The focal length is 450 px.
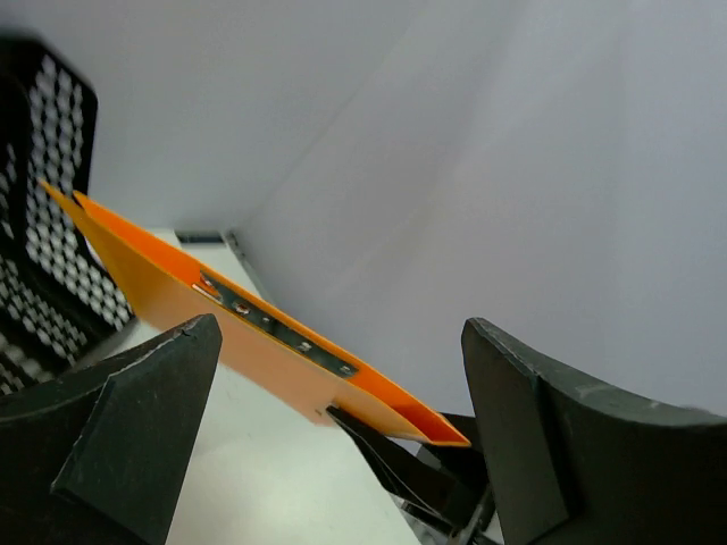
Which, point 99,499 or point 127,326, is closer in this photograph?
point 99,499

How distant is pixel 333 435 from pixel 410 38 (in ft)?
2.283

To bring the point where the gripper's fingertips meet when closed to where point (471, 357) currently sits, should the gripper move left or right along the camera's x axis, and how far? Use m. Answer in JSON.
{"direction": "right", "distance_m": 0.041}

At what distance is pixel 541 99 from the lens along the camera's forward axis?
2.173ft

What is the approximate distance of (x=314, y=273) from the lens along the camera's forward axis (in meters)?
0.892

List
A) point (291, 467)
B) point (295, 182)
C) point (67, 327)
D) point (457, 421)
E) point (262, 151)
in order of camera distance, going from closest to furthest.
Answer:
point (457, 421), point (67, 327), point (291, 467), point (262, 151), point (295, 182)

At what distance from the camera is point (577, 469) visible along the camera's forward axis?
72 mm

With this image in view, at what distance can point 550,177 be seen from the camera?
26.11 inches

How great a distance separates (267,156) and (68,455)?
2.589 ft

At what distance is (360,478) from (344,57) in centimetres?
69.8

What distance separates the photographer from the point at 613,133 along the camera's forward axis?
614 millimetres

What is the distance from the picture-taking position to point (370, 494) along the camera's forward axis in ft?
2.398

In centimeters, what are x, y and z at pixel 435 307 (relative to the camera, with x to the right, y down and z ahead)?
(13.9, 5.2, 77.1)

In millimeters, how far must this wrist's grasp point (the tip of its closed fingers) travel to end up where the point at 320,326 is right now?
748

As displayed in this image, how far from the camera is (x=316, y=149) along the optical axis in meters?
0.872

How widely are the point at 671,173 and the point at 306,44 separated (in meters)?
0.539

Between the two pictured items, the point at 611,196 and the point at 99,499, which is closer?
the point at 99,499

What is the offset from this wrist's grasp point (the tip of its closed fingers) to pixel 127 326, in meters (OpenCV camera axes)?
(-0.282, 0.046, 0.410)

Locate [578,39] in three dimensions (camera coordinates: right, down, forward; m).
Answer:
(0.320, -0.340, 0.631)

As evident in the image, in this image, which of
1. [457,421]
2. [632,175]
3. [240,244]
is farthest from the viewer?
[240,244]

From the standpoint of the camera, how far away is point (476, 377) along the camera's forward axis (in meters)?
0.133

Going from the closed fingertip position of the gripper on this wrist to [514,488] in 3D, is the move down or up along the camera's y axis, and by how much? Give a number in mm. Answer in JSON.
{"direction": "down", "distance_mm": 32}

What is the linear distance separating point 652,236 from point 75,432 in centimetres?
69.1

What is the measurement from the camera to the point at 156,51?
0.533 metres

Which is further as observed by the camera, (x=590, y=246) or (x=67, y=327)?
(x=590, y=246)

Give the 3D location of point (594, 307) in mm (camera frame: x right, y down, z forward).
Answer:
(348, 44, 643)

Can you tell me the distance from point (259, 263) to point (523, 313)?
546 millimetres
